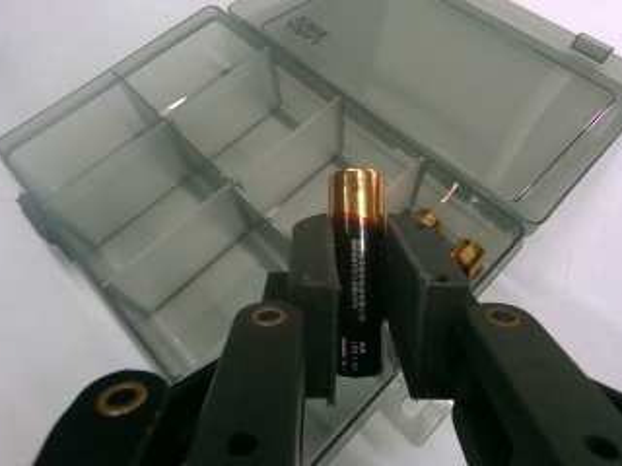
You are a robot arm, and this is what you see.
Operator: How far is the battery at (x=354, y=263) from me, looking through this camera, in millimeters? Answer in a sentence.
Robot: Seen from the camera, the battery at (x=354, y=263) lies at a depth of 95 millimetres.
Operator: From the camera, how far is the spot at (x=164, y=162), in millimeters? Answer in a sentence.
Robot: From where the picture was taken, the spot at (x=164, y=162) is about 207 millimetres away.
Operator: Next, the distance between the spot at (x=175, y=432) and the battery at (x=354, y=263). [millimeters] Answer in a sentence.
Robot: The segment joining the spot at (x=175, y=432) and the battery at (x=354, y=263) has a length of 50 millimetres.
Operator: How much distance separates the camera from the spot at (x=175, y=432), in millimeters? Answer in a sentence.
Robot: From where the picture was taken, the spot at (x=175, y=432) is about 62 millimetres away.
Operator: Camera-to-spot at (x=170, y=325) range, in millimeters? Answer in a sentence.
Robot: The camera is separated from the spot at (x=170, y=325) by 194 millimetres.
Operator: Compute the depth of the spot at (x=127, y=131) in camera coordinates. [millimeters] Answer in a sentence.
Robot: The camera sees the spot at (x=127, y=131) at a depth of 232 millimetres.
